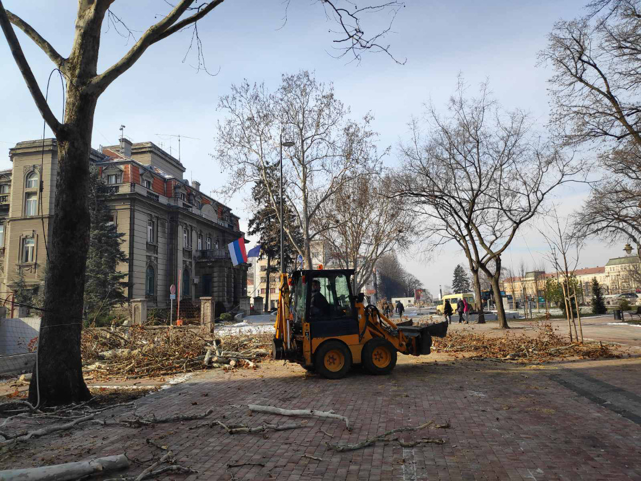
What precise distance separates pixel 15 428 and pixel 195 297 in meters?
38.0

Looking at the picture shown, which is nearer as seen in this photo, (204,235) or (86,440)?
(86,440)

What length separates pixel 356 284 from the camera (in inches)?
1334

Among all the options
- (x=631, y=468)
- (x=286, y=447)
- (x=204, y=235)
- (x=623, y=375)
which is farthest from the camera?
(x=204, y=235)

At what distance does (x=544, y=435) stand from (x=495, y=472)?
1.59 m

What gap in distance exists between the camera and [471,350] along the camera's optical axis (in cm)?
1527

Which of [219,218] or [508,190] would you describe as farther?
[219,218]

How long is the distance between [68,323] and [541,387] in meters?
8.94

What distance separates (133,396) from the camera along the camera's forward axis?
9008 millimetres

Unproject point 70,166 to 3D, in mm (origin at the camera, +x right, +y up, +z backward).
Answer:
(-4381, 1295, -7895)

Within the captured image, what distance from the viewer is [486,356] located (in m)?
13.5

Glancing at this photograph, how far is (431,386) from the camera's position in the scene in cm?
912

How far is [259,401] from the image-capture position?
8172 mm

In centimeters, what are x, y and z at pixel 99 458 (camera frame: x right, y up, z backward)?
(-228, -225, -466)

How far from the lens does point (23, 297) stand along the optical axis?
95.2 feet

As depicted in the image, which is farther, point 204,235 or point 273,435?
point 204,235

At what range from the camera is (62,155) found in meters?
7.92

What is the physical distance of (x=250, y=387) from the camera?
962cm

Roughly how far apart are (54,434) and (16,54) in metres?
5.93

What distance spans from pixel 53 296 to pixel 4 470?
3.57 metres

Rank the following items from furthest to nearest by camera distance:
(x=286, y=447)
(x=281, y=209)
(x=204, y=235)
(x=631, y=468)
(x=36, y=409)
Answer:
(x=204, y=235) > (x=281, y=209) > (x=36, y=409) > (x=286, y=447) > (x=631, y=468)

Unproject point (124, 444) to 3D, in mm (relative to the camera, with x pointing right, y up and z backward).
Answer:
(-2452, -2559, -5648)

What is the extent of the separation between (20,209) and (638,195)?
131 ft
